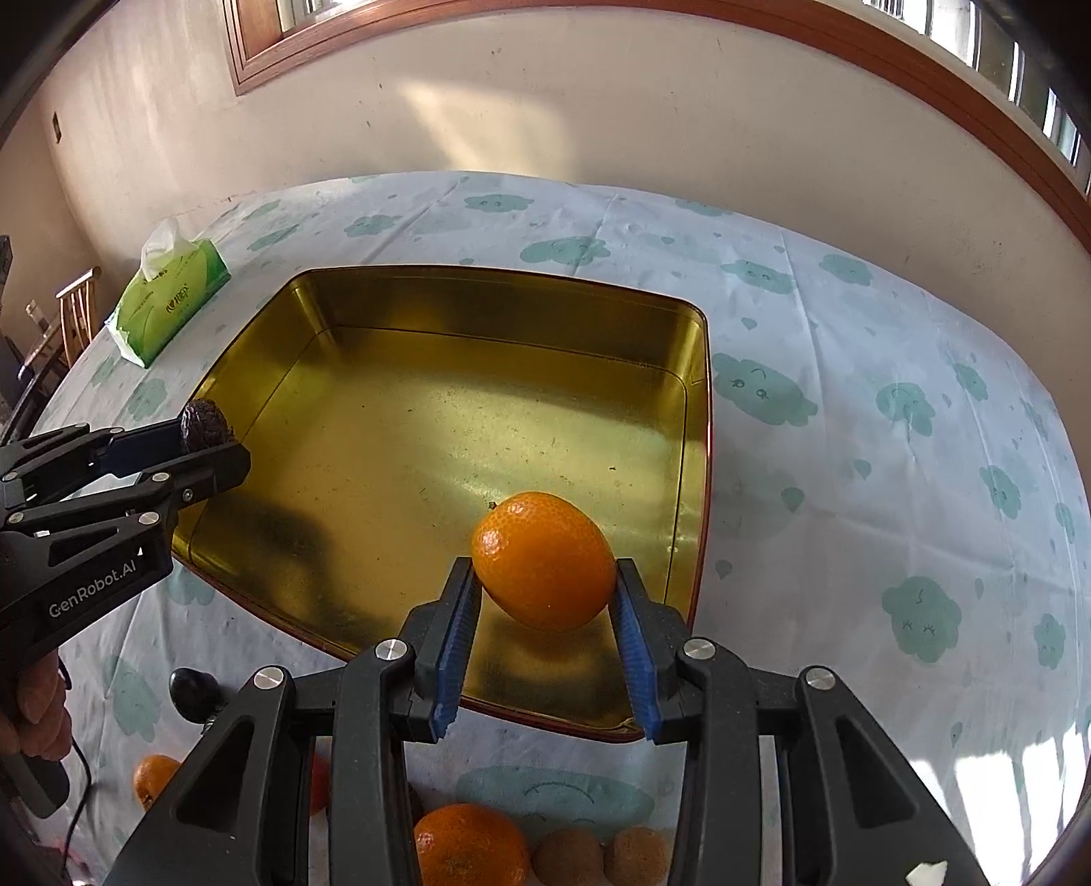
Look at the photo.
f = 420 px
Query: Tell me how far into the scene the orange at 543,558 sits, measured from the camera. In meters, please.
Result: approx. 0.100 meters
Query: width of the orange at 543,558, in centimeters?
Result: approx. 3.8 centimeters
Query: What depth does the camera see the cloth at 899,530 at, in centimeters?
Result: approx. 15.8 centimeters
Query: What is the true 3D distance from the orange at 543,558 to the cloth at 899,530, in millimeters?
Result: approx. 196 millimeters
